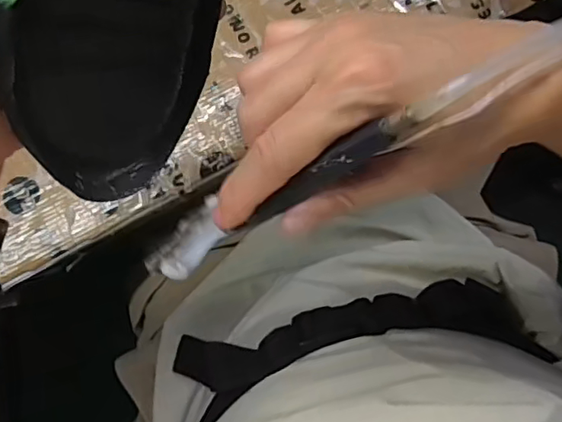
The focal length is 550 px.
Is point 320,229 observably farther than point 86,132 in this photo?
Yes

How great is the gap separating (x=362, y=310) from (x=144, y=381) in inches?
9.78

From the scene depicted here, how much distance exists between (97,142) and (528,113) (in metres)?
0.197

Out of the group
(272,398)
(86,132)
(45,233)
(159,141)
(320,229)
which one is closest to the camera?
(86,132)

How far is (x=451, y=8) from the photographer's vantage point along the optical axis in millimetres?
495

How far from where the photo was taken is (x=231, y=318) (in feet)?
1.705

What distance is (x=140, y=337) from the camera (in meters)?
0.625

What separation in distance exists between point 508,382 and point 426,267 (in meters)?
0.153

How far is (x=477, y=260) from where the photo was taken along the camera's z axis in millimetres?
471

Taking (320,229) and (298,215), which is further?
(320,229)

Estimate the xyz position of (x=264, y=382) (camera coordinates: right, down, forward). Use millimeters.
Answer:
(-11, 107, 372)

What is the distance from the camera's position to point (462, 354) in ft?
1.153

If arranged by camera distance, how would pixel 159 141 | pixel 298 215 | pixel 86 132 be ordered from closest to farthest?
pixel 298 215 < pixel 86 132 < pixel 159 141

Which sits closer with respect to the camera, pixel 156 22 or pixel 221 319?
pixel 156 22

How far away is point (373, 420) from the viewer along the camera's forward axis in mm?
295

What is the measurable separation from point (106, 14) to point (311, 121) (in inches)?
4.26

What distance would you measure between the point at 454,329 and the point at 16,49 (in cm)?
30.8

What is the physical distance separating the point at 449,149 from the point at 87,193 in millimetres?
176

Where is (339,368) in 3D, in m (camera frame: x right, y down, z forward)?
(0.034, 0.090, 0.343)

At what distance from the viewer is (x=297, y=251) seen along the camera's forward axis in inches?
23.06

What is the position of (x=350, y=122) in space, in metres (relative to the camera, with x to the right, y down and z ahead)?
(0.025, -0.033, 0.196)

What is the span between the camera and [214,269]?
60.3cm

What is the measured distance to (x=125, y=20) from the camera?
0.239 metres
